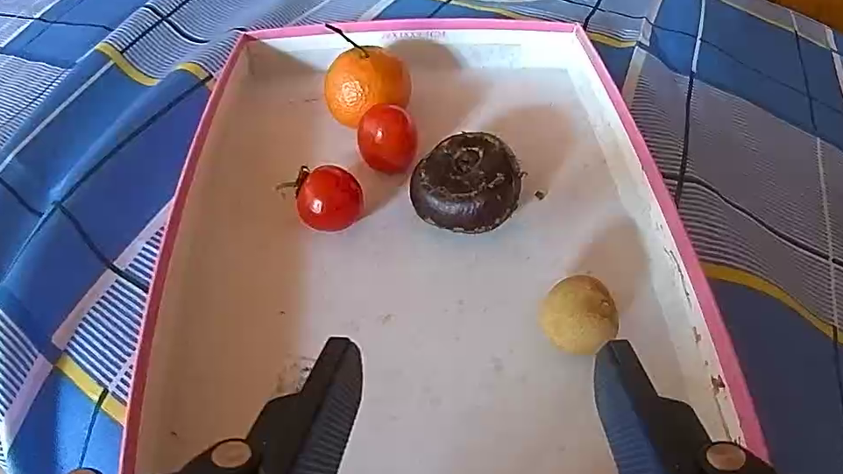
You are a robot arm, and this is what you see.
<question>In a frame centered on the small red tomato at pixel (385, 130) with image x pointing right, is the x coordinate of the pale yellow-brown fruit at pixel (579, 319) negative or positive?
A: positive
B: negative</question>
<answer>A</answer>
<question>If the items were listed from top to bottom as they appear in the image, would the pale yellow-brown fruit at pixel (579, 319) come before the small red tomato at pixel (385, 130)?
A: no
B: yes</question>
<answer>A</answer>
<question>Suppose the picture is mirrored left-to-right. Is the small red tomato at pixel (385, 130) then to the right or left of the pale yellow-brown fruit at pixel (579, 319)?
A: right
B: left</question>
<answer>A</answer>
